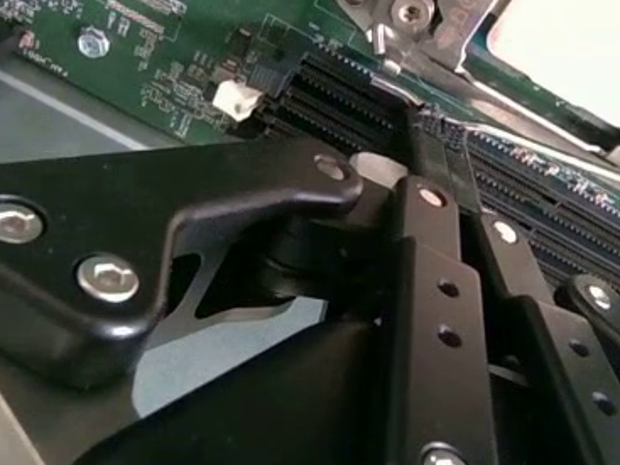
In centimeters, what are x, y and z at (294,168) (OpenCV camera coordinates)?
(-0.2, -1.1, 11.4)

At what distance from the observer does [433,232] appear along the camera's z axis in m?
0.11

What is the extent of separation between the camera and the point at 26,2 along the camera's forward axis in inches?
6.66

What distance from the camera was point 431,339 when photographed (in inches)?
3.28

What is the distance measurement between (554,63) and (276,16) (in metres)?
0.06

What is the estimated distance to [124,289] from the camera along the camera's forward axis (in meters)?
0.08

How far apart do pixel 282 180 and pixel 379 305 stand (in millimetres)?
26

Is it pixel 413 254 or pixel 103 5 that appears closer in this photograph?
pixel 413 254

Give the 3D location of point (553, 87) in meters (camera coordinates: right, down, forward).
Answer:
(0.051, -0.031, 0.135)

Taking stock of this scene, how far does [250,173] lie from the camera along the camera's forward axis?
0.11 metres

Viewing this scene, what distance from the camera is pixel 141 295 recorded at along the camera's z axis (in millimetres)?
77

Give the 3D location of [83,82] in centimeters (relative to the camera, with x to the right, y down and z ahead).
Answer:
(-5.9, -4.0, 18.0)

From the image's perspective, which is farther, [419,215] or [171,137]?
[171,137]

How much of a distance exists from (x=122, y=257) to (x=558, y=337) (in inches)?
2.37

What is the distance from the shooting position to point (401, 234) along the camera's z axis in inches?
4.26

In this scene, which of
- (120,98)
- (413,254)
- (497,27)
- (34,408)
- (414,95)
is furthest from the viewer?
(120,98)

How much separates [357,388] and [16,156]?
0.390 feet

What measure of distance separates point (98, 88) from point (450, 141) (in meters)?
0.09

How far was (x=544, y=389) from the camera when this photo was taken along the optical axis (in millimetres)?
88

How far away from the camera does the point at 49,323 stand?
71 mm

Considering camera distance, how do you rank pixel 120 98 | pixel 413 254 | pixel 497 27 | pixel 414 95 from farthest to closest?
pixel 120 98 → pixel 414 95 → pixel 497 27 → pixel 413 254

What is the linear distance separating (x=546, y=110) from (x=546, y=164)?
0.02 m

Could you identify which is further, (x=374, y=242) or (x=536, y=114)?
(x=536, y=114)
